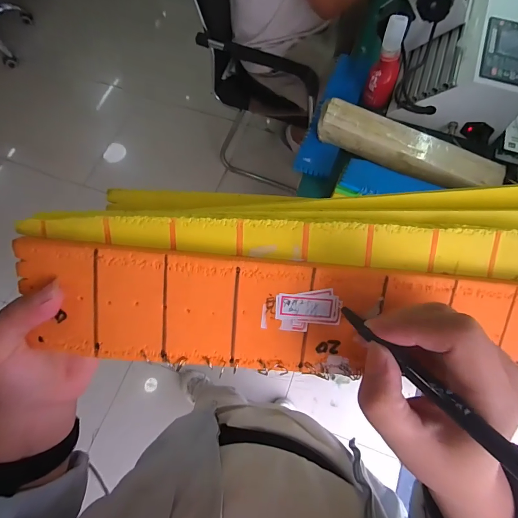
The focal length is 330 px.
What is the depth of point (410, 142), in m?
0.64
